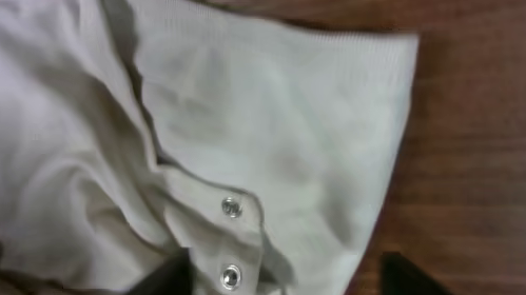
To point right at the white garment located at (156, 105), I need to shift 5.9 centimeters left and 2.5 centimeters up.
The z-distance from the camera to the white garment is 14.3 centimeters.
